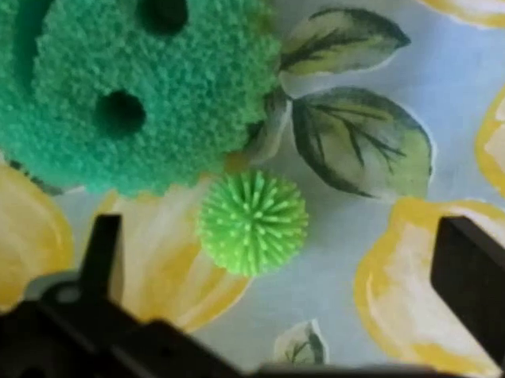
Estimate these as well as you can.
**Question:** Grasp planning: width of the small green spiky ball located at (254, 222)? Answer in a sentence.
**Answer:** From the image, the width of the small green spiky ball located at (254, 222) is estimated at 37 millimeters.

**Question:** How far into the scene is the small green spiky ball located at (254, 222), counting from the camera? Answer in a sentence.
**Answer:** From the viewpoint of this photo, the small green spiky ball located at (254, 222) is 196 millimeters away.

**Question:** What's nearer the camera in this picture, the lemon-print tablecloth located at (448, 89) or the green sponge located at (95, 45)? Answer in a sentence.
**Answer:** In the comparison between the lemon-print tablecloth located at (448, 89) and the green sponge located at (95, 45), the closer to the camera is the green sponge.

